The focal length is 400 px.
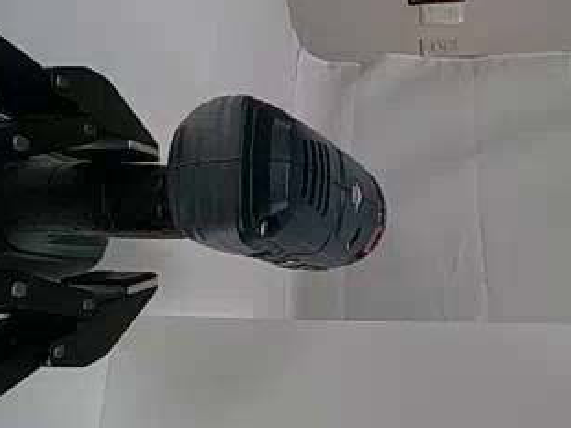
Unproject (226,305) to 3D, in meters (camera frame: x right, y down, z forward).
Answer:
(-0.069, 0.109, 0.479)

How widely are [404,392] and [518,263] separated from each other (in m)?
0.678

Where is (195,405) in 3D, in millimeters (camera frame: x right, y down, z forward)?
(-56, 119, 251)

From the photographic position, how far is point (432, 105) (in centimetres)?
91.0

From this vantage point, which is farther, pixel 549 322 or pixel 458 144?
pixel 458 144

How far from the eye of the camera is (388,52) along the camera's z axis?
115.3 cm

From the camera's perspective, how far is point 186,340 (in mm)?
264

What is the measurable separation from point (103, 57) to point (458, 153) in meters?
0.781

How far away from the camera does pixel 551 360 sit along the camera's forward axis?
8.53 inches

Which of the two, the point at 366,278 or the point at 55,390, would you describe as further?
the point at 366,278

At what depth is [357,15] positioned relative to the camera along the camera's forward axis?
1.195 meters

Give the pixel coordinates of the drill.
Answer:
[270, 190]

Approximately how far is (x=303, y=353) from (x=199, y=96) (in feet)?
0.949

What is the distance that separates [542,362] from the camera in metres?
0.217

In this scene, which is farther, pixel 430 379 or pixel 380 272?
pixel 380 272

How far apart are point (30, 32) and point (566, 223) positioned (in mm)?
915

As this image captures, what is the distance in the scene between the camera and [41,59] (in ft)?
0.730

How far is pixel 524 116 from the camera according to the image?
0.858 m
